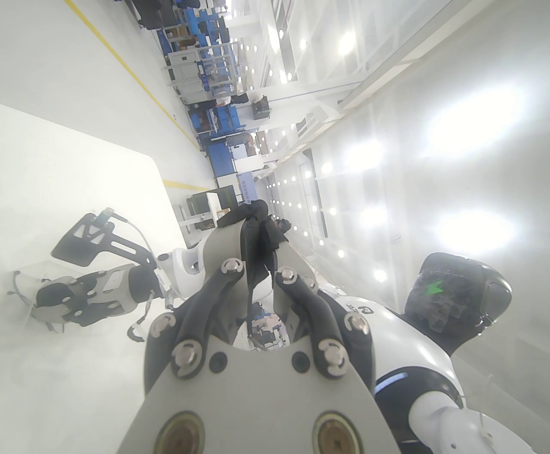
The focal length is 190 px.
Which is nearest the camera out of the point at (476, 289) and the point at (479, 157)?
The point at (476, 289)
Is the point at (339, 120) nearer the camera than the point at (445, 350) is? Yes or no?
No
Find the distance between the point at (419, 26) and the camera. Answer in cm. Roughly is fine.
293 cm
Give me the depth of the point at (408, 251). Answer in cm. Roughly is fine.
386 cm
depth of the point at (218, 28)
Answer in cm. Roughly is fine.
411 cm
